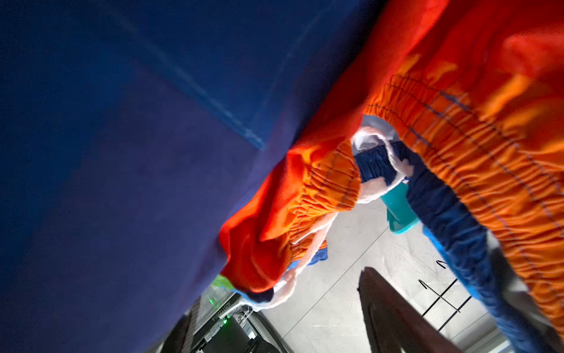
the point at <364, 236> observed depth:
55.9 cm
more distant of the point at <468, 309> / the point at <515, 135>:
the point at <468, 309>
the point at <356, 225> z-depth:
56.4 cm
